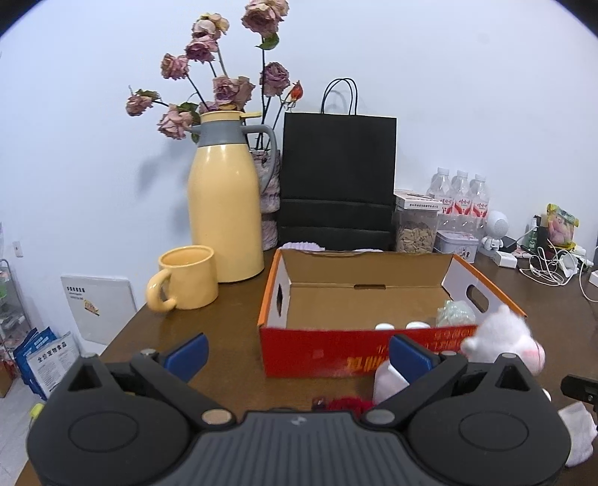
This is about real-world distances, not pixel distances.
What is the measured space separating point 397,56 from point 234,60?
430 millimetres

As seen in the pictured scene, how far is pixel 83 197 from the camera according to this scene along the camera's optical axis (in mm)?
732

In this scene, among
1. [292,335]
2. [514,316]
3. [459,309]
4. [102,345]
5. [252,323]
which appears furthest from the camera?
[102,345]

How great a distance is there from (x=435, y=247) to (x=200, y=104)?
2.204ft

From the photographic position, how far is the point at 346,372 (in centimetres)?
28.4

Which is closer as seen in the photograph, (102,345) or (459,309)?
(459,309)

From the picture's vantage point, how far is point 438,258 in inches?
18.24

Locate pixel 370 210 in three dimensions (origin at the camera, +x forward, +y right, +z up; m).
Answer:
(0.600, 0.161, 0.133)

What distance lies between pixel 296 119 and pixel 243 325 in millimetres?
444

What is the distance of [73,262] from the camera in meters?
0.835

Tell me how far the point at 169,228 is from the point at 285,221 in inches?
15.05

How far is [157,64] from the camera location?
1.853 ft

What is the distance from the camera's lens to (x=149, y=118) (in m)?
0.633

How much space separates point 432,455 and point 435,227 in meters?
0.646

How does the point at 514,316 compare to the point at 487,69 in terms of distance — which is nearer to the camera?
the point at 514,316

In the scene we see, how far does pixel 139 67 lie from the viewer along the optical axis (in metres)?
0.565

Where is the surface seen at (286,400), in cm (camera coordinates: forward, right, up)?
(26.1, -1.3, -13.4)

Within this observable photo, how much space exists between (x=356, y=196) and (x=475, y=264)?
35.7 centimetres

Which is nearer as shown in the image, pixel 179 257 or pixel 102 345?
pixel 179 257

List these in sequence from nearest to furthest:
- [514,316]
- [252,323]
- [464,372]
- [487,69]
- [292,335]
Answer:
1. [464,372]
2. [514,316]
3. [292,335]
4. [252,323]
5. [487,69]

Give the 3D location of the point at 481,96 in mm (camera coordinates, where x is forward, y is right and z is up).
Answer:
(547, 522, 496)

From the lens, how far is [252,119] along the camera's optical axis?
634 mm

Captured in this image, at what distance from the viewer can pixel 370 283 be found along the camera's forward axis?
0.487 m
